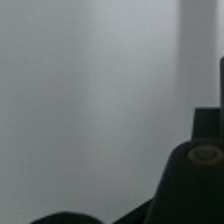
The camera is separated from the white lid at 87,21 by 27.9 cm.
The actual distance between the white lid at 87,21 and the spot at 13,110 is close to 6.8 cm.
The distance from the camera to the spot at 64,113 is 29.1 cm.
Seen from the camera, the spot at 70,85 lies at a depth of 28.7 cm.
Measured from the camera, the spot at 194,210 is 6.1 cm away.
The spot at 173,75 lies at a distance from the spot at 194,210 of about 22.8 cm.
The camera sees the spot at 173,75 at a depth of 28.4 cm.
The distance from the camera to the spot at 144,128 is 29.2 cm.
